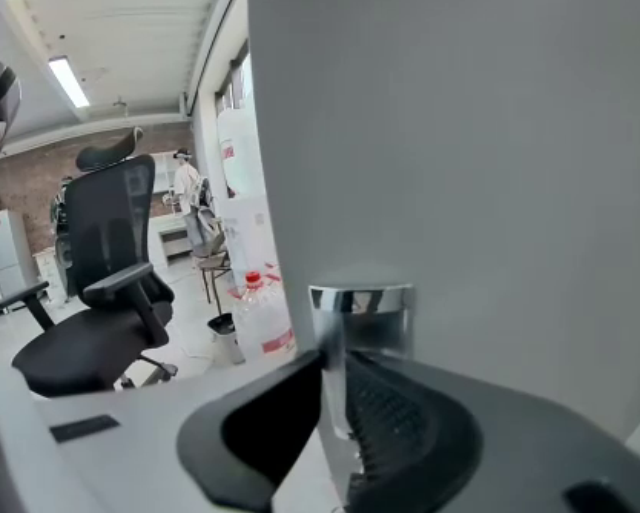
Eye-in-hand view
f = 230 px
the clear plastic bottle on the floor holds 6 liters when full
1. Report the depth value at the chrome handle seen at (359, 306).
0.10 m.
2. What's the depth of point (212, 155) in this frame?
3.23 m.
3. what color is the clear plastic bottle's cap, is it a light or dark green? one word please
red
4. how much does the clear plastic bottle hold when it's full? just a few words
6 liters
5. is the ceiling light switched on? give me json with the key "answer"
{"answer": "yes"}
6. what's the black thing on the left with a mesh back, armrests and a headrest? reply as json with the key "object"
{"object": "office chair"}
